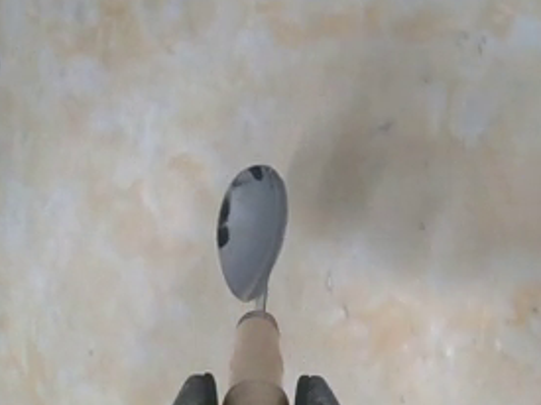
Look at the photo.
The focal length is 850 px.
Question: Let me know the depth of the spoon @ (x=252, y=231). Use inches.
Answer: 8.9 in

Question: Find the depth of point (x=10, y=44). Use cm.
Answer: 44.0 cm

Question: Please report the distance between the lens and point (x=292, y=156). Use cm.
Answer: 29.3 cm

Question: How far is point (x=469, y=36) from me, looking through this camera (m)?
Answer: 0.244 m

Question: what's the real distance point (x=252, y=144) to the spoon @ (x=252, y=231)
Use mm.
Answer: 87 mm

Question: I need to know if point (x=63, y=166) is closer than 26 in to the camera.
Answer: yes

